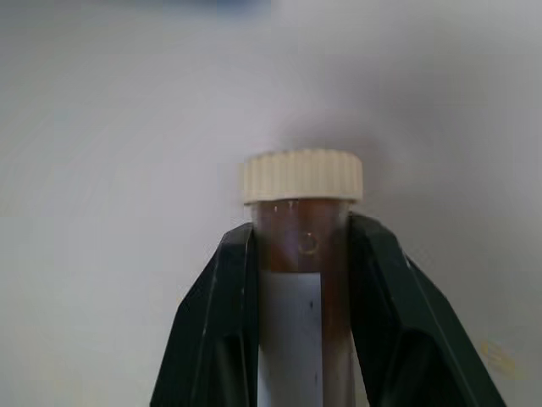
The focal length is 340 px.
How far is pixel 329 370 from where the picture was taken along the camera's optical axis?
7.5 cm

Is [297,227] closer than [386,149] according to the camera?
Yes

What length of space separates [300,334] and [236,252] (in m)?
0.023

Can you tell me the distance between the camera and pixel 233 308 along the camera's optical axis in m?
0.063

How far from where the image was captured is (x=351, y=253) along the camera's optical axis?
0.271 feet

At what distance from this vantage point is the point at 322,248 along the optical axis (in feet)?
0.255

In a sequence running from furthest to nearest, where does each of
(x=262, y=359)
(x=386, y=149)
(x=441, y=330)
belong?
1. (x=386, y=149)
2. (x=262, y=359)
3. (x=441, y=330)

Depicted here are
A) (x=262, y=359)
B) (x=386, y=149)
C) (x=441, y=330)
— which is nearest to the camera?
(x=441, y=330)

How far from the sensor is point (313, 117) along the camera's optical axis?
0.122 meters

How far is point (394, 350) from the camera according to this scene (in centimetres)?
6.1

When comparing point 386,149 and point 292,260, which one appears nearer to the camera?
point 292,260

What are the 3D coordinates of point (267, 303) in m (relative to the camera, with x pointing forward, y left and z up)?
(0.079, 0.000, -0.024)

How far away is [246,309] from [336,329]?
0.082 ft

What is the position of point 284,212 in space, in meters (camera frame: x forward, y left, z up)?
(0.079, -0.004, -0.002)

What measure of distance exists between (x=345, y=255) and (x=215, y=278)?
33 millimetres

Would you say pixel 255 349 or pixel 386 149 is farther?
pixel 386 149

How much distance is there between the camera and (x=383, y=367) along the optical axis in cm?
6.4

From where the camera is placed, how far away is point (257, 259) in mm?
83

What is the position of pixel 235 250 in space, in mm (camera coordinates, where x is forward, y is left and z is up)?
(75, 7, -10)

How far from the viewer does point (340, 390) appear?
76 millimetres

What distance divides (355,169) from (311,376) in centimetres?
4.9

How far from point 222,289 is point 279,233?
0.021 metres
